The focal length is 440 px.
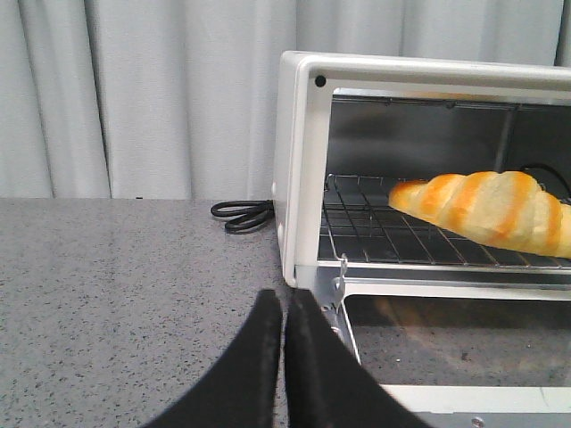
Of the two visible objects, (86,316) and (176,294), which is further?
(176,294)

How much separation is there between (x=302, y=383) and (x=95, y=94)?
57.4cm

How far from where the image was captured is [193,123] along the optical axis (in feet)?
1.96

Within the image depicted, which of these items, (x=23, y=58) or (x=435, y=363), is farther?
(x=23, y=58)

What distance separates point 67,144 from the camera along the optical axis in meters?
0.58

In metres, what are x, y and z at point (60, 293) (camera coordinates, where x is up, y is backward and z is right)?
(-0.085, -0.386, -0.196)

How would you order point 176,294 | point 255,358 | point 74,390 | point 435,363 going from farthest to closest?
point 176,294 > point 435,363 > point 74,390 > point 255,358

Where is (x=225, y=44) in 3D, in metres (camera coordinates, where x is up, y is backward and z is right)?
(0.195, -0.565, -0.078)

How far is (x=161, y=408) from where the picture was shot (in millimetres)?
271

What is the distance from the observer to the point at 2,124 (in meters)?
0.56

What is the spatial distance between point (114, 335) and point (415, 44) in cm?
51.8

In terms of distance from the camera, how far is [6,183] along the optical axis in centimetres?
59.6

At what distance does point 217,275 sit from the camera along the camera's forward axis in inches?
16.74

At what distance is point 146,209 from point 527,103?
449 mm

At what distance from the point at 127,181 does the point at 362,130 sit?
325mm

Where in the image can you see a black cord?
[240, 214]

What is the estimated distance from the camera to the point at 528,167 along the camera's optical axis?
51.8 centimetres

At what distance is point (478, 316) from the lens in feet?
1.23
